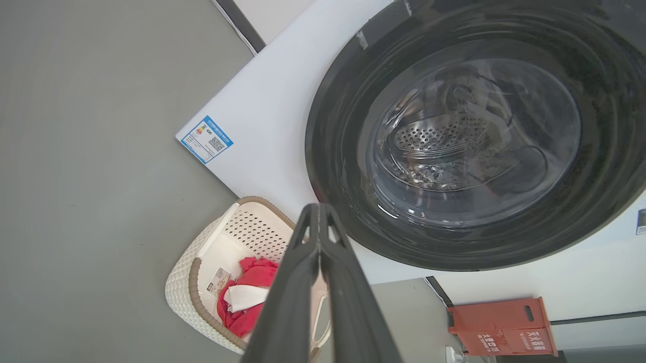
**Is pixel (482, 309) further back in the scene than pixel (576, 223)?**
yes

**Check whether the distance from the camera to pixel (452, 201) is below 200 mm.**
no

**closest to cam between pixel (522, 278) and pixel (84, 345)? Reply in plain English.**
Pixel (84, 345).

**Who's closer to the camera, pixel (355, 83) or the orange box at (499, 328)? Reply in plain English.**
Pixel (355, 83) sits closer.

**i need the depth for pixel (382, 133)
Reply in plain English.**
Estimated at 406 mm.

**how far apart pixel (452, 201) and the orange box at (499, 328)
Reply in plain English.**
They're about 1176 mm apart.

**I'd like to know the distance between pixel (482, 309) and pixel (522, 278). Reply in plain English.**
I'd say 297 mm.

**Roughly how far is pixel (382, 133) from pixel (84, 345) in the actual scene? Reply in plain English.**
About 538 mm.

